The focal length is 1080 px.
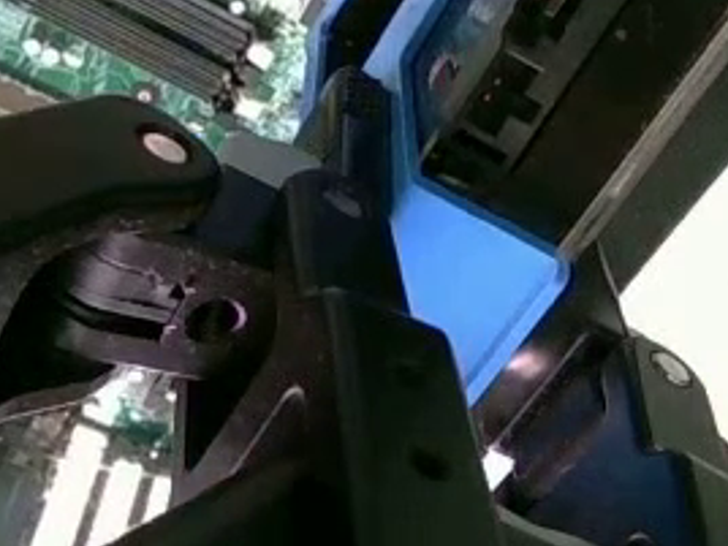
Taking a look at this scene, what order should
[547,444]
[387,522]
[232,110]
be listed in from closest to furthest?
[387,522] < [547,444] < [232,110]

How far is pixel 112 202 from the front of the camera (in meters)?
0.098

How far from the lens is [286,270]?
0.347ft

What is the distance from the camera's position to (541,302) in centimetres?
14.1

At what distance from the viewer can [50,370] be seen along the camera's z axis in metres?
0.109

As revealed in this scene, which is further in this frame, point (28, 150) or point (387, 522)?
point (28, 150)

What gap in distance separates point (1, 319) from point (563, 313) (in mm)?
74

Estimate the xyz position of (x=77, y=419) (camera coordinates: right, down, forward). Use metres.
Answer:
(-0.132, 0.068, 0.499)

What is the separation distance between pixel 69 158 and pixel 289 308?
0.024 meters

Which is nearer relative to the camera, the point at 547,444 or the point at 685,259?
the point at 547,444

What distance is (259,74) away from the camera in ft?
1.274

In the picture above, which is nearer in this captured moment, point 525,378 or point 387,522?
point 387,522

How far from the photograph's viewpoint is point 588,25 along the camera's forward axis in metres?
0.135

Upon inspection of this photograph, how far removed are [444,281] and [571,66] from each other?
0.105 ft

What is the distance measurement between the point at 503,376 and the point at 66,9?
295 millimetres

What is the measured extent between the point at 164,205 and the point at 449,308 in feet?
0.165

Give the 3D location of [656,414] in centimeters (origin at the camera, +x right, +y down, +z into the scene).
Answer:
(3.1, 1.5, 11.4)

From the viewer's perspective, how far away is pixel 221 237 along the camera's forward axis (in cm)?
11.1

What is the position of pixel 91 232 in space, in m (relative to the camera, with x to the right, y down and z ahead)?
(-0.025, -0.004, 0.098)

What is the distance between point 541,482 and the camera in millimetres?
128

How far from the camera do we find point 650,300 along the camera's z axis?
47.6 centimetres

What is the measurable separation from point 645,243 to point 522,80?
129 millimetres

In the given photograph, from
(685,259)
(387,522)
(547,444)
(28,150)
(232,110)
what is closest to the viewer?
(387,522)
